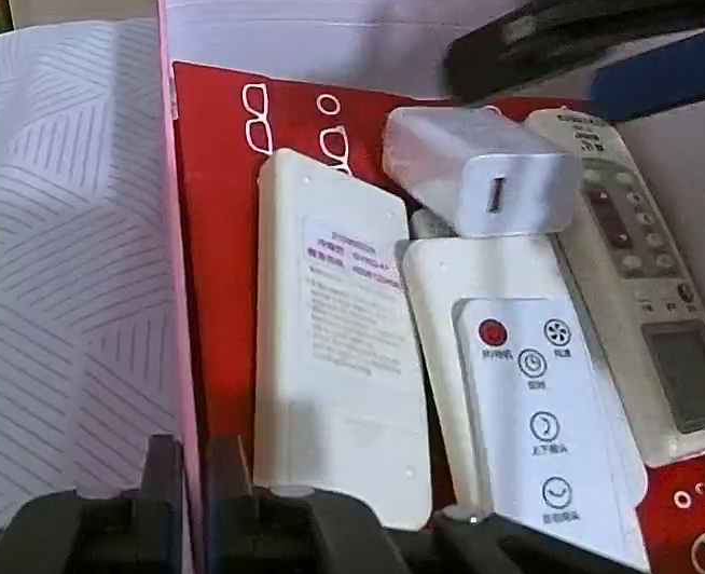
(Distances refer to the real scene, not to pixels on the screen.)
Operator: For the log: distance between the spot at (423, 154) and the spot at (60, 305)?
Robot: about 13.6 centimeters
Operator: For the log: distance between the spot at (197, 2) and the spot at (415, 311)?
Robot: about 14.5 centimeters
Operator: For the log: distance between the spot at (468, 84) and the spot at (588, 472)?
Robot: about 12.0 centimeters
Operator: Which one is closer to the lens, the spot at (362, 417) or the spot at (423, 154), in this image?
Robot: the spot at (362, 417)
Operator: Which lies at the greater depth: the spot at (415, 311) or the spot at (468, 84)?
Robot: the spot at (415, 311)
